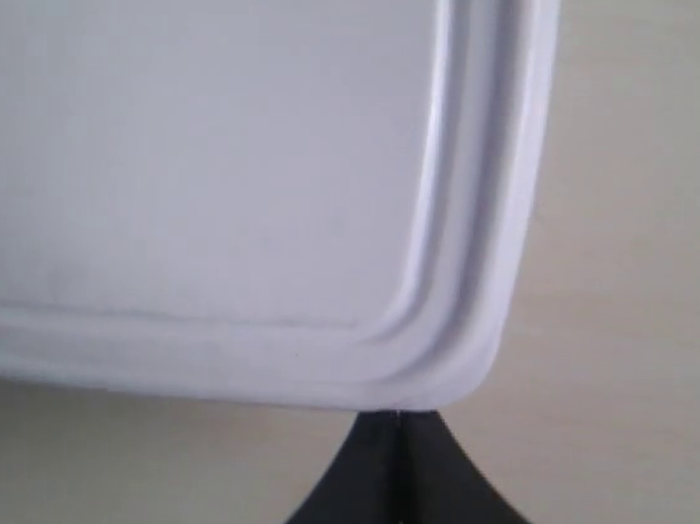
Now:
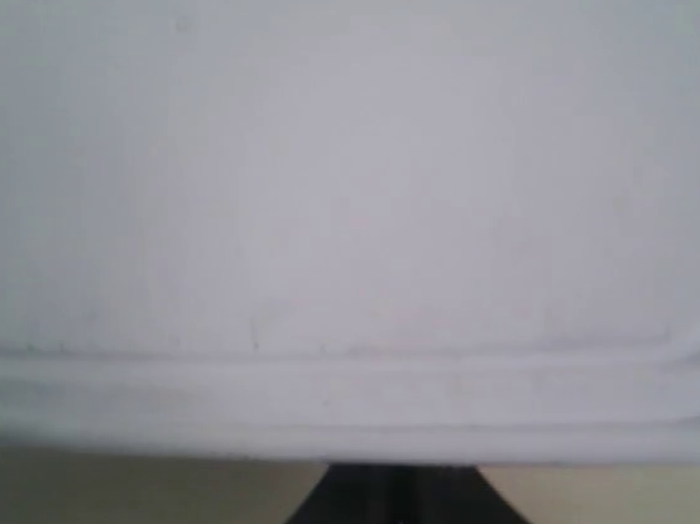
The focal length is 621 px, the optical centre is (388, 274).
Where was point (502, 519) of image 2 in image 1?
on the gripper
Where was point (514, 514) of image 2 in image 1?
on the gripper
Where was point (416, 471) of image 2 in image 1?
on the gripper
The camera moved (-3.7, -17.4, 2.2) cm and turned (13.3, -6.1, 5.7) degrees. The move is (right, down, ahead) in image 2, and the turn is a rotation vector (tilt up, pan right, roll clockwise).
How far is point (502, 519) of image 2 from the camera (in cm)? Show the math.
In image 1: it moves with the camera, so can't triangulate
Estimated depth ≈ 7.6 cm
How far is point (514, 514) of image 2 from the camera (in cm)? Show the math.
In image 1: it moves with the camera, so can't triangulate
Estimated depth ≈ 7.8 cm
